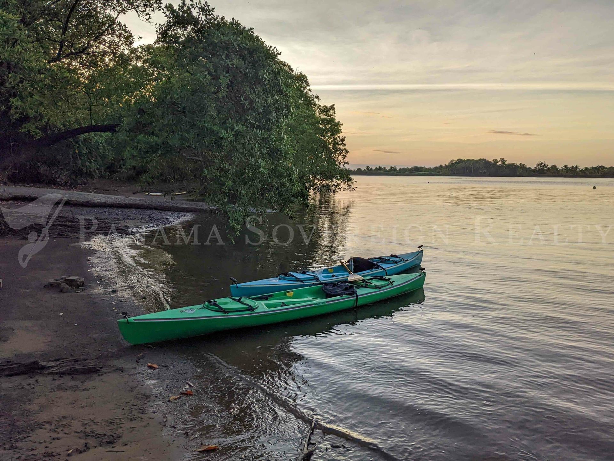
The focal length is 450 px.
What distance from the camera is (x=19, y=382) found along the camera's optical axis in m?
7.60

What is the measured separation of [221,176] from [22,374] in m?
7.04

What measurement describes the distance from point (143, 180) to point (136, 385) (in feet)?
25.5

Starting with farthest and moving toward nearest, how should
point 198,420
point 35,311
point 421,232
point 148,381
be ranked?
point 421,232 > point 35,311 > point 148,381 > point 198,420

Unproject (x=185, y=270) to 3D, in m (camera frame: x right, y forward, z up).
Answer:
(-4.96, 18.25, -1.64)

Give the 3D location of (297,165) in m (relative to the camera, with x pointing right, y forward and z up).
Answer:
(-0.80, 36.78, 5.30)

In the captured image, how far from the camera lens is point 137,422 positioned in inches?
271

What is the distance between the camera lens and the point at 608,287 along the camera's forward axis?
1798 cm

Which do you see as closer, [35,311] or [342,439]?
[342,439]

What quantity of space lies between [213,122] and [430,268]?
44.4 ft

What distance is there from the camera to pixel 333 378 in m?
9.48

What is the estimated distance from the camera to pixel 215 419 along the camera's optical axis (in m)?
7.26

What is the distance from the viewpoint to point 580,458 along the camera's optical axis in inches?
277

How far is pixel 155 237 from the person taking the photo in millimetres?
25781

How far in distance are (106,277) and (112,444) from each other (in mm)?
10071

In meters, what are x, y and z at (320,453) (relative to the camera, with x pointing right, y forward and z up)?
(0.21, 6.67, -3.31)

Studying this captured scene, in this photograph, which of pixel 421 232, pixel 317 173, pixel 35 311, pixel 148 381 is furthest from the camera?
pixel 317 173

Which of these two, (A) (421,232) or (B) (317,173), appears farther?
(B) (317,173)

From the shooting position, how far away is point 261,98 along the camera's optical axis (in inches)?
531

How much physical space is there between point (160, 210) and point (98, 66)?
21562 mm

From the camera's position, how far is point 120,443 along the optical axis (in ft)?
20.5

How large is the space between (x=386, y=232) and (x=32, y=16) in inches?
970

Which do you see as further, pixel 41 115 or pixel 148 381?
pixel 41 115
